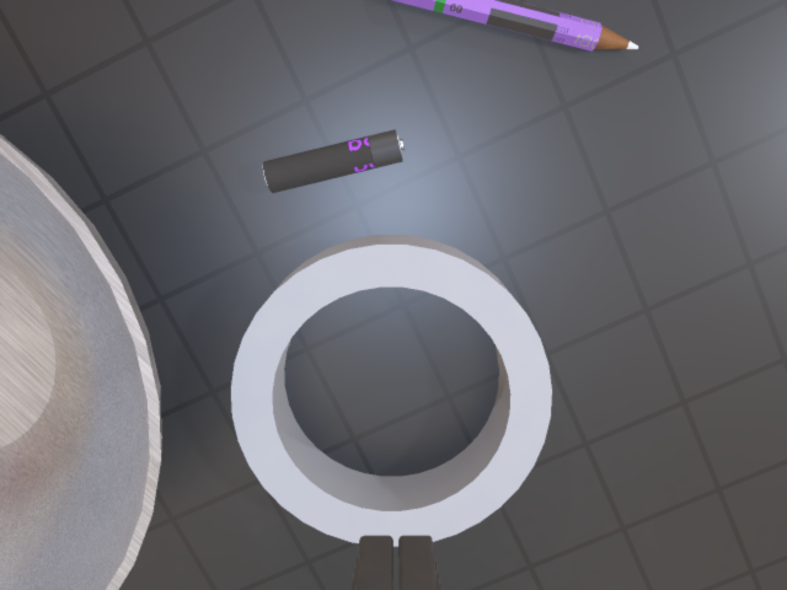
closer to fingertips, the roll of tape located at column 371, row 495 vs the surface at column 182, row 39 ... The roll of tape located at column 371, row 495.
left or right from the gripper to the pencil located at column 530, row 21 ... Right.
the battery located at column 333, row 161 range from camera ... 8.3 in.
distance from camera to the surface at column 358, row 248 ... 8.0 in.
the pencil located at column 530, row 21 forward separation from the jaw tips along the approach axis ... 3.9 in.
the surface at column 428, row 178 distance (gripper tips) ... 5.0 in.
